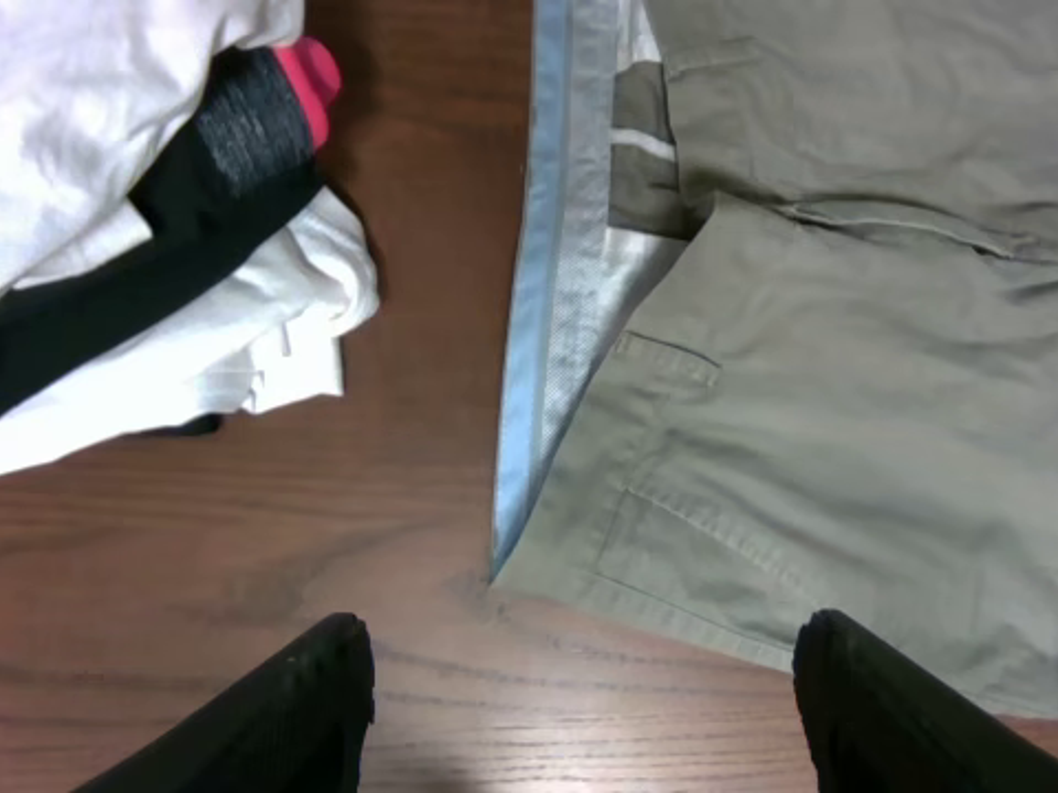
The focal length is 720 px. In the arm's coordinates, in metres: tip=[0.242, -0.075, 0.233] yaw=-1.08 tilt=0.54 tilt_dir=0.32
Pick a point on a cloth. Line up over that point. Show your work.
Cloth: at (926, 426)
Where the gripper would land: (534, 508)
Gap right in the image: about 0.196 m
Gap up in the image: about 0.040 m
Image right, in the arm's axes = (cos(yaw), sin(yaw)) = (cos(-1.08), sin(-1.08)) = (0.471, -0.882)
Image up, in the arm's axes = (-sin(yaw), cos(yaw)) = (0.882, 0.471)
Move = gap right * image right + gap up * image up = 0.196 * (0.471, -0.882) + 0.040 * (0.882, 0.471) = (0.128, -0.154) m
Goal = tip + move = (0.242, -0.075) + (0.128, -0.154) = (0.370, -0.229) m
Distance to move = sqrt(0.128^2 + (-0.154)^2) = 0.200 m
Lined up already (within 0.02 m)? 0.200 >= 0.02, so no
